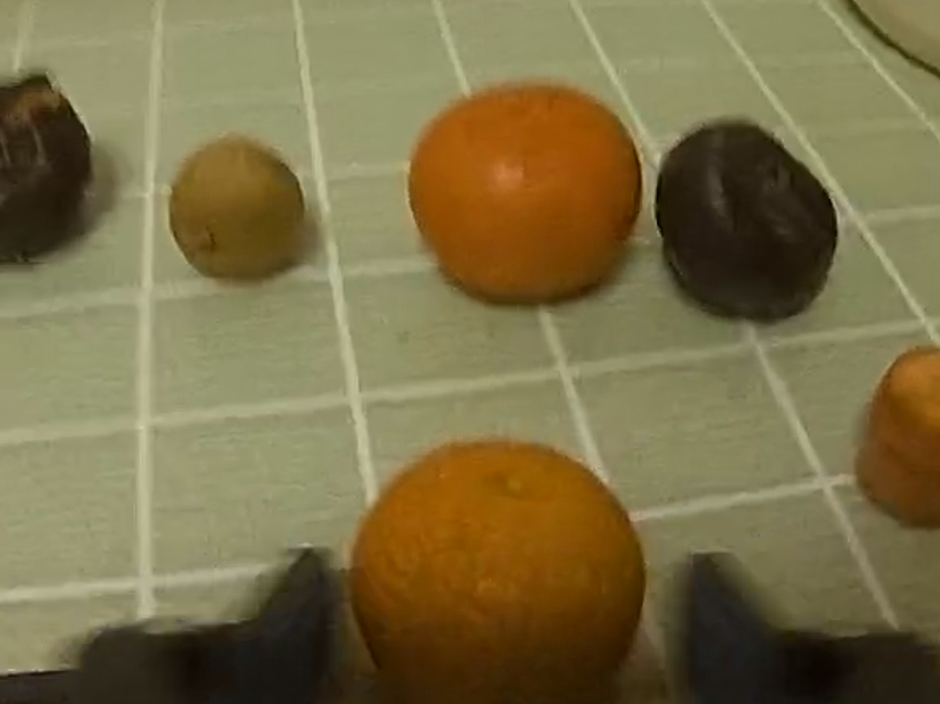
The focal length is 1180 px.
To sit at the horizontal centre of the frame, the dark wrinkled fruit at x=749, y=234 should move left.
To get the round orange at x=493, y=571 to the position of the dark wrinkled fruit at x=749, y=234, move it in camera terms 1.8 inches right, 1.7 inches up and 3.1 inches forward.
